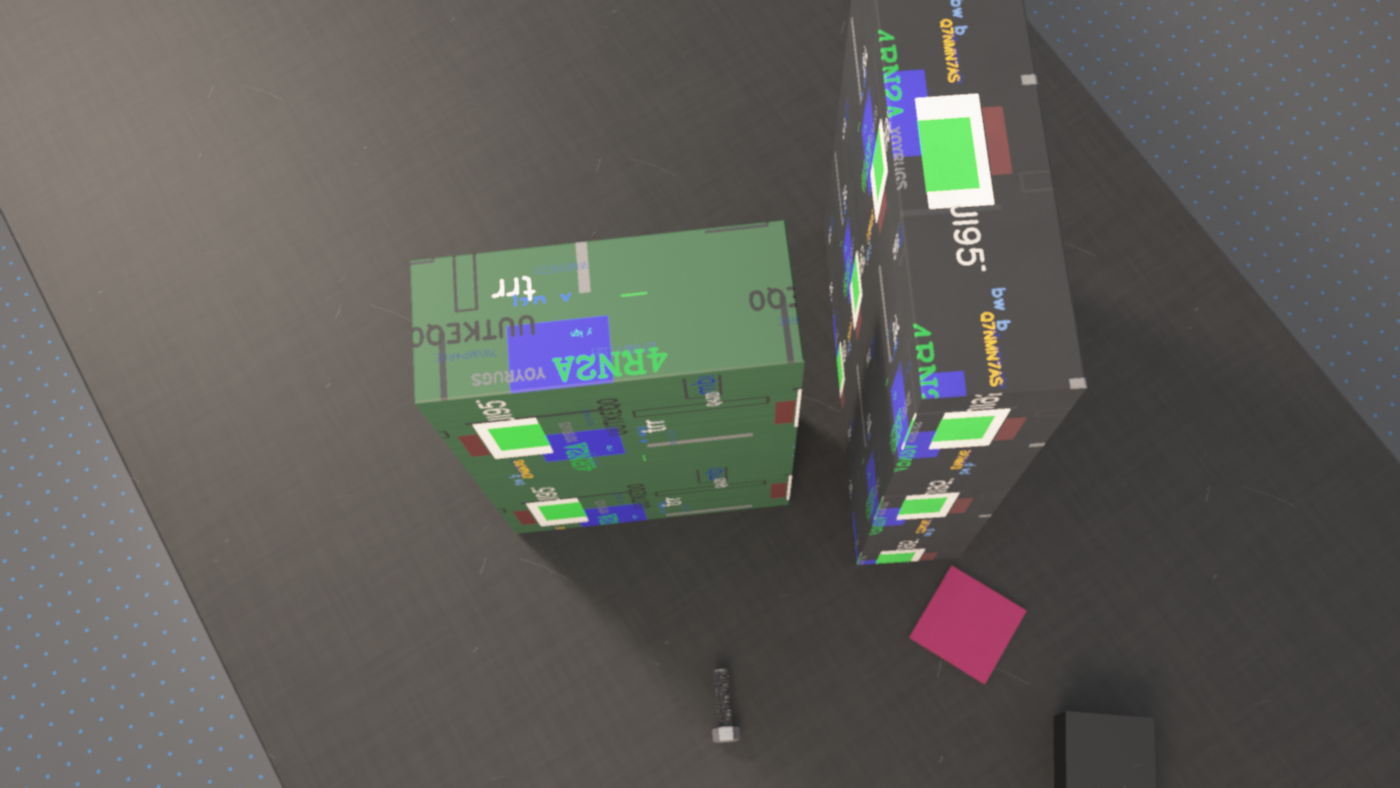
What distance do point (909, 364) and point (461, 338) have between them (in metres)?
0.179

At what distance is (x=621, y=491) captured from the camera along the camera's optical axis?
0.676 m

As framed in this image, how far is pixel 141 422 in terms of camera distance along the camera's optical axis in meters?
0.771

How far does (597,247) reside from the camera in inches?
21.08

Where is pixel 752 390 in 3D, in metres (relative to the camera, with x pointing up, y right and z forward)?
(0.001, 0.022, 0.544)

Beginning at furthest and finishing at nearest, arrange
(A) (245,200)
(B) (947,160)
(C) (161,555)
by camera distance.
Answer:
1. (C) (161,555)
2. (A) (245,200)
3. (B) (947,160)

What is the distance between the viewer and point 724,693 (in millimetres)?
700

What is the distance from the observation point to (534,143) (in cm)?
82.2

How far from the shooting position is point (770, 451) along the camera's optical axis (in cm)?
63.4

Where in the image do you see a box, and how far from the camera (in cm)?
[615,373], 51.7 cm

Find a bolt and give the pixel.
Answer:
(724, 710)

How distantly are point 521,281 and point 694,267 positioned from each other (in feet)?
0.232

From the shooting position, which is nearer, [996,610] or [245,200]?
[996,610]

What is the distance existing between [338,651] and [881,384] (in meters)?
0.354

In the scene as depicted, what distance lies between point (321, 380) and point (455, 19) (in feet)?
0.845

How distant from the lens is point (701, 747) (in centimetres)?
70.0

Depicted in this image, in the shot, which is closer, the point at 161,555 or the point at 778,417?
the point at 778,417

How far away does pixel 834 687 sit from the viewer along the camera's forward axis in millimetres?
708

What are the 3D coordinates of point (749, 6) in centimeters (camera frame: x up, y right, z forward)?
(25.2, 3.2, 84.8)
